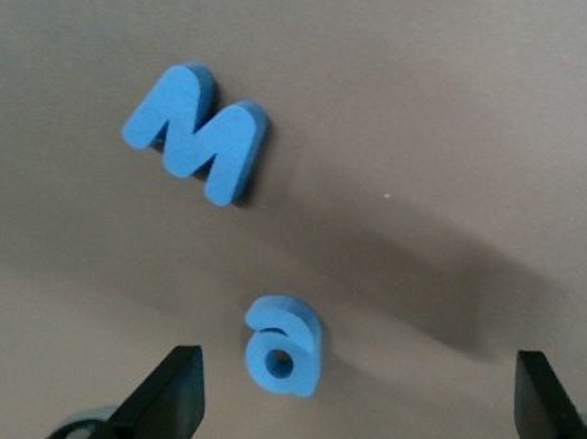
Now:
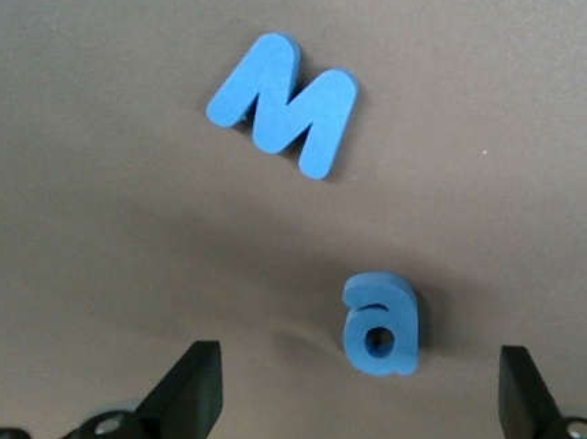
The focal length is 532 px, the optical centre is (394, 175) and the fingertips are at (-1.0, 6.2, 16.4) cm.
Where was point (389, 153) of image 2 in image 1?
[297, 183]
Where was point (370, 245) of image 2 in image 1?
[276, 269]
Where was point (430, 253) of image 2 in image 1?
[334, 281]
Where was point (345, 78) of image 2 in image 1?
[246, 114]
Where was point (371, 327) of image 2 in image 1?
[272, 349]
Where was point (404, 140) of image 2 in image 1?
[310, 173]
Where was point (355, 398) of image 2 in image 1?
[261, 410]
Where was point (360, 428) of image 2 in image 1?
[266, 438]
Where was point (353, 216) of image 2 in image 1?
[261, 242]
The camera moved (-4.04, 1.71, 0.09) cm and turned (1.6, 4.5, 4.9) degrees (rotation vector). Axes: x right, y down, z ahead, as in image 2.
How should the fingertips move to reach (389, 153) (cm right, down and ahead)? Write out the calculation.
Match in image 1: (297, 183)
Lens distortion: small
Corrected for the turn = (297, 183) rotated by (-1.6, -4.5, -4.9) degrees = (255, 208)
Parallax in x = 255 − 389 = -134 px
Pixels from centre = 255 − 394 = -139 px
Depth = (focal length × move right − pixels from centre × move ahead) / parallax = (532 × (-4.04) − (-139) × 0.09) / (-134) = (-2149.28 − (-12.51)) / (-134) = -2136.77 / (-134) = 15.9 cm
Right of the camera = (x − centre x) × depth / focal length = (389 − 394) × 15.9 / 532 = -0.1 cm
Down from the camera = (y − centre y) × depth / focal length = (153 − 175) × 15.9 / 532 = -0.7 cm
Offset = (right, down, depth) − fingertips = (-0.1, -0.7, 15.9) − (-1.0, 6.2, 16.4) = (0.9, -6.9, -0.5) cm
Between the fingers? no
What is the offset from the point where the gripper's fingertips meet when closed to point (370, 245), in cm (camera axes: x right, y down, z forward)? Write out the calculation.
Match in image 1: (276, 269)
Lens distortion: small
Corrected for the turn = (276, 269) rotated by (-1.6, -4.5, -4.9) degrees = (240, 298)
Parallax in x = 240 − 370 = -130 px
Pixels from centre = 240 − 394 = -154 px
Depth = (focal length × move right − pixels from centre × move ahead) / parallax = (532 × (-4.04) − (-154) × 0.09) / (-130) = (-2149.28 − (-13.86)) / (-130) = -2135.42 / (-130) = 16.4 cm
Right of the camera = (x − centre x) × depth / focal length = (370 − 394) × 16.4 / 532 = -0.7 cm
Down from the camera = (y − centre y) × depth / focal length = (245 − 175) × 16.4 / 532 = 2.2 cm
Offset = (right, down, depth) − fingertips = (-0.7, 2.2, 16.4) − (-1.0, 6.2, 16.4) = (0.3, -4.0, 0.0) cm
Between the fingers? no
